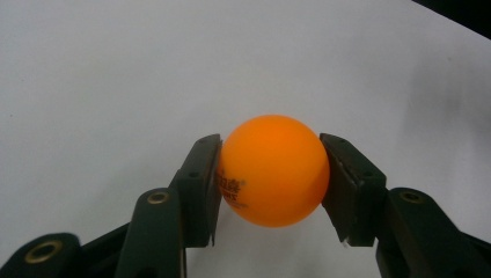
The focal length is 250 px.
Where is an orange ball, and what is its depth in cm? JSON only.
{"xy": [273, 165], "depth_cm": 6.2}
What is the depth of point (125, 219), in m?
0.12
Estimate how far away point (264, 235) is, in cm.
13.1
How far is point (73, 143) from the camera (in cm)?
13.5
